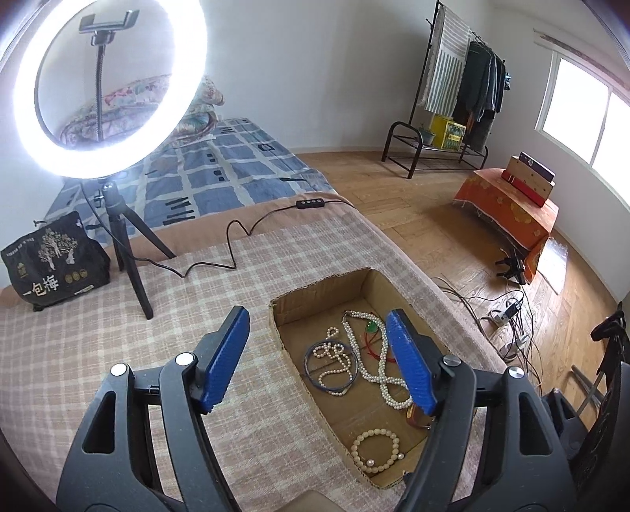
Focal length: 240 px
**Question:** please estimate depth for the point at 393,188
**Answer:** I'd say 1526mm.

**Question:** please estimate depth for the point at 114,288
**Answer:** I'd say 315mm.

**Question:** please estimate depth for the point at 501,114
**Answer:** I'd say 1881mm.

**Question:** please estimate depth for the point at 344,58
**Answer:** I'd say 1342mm.

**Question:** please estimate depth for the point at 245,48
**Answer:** I'd say 1029mm.

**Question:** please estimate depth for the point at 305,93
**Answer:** I'd say 1434mm.

